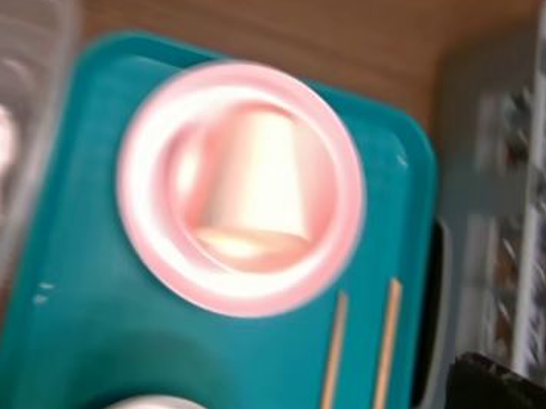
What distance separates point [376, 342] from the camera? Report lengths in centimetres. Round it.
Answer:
41 cm.
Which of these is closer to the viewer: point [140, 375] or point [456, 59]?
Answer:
Point [140, 375].
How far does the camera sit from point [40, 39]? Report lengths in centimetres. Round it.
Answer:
33 cm.
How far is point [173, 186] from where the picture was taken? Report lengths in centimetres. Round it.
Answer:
34 cm.
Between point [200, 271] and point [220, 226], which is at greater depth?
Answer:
Point [200, 271].
